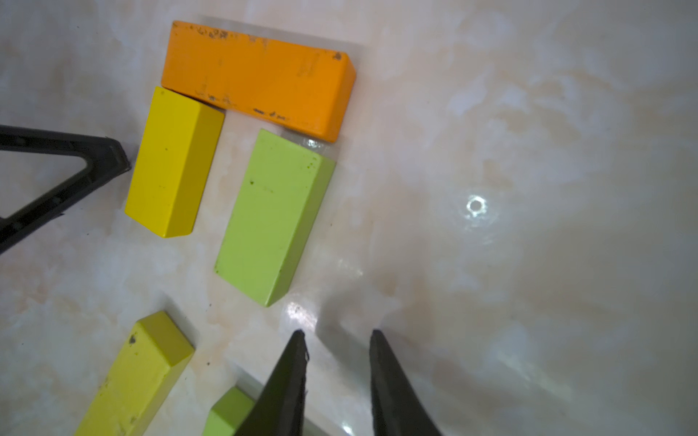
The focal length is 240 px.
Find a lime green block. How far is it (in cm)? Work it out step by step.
Position in the image: (273, 215)
Edges: (243, 292), (298, 145)
Size in the image = √((298 - 243)² + (292 - 145)²) = 157 px
True size ≈ 5.9 cm
Depth = focal length × true size / size in the image = 240 × 5.9 / 157 = 9.0 cm
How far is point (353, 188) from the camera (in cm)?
9.9
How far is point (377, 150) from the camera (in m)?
0.096
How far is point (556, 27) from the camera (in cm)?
7.9
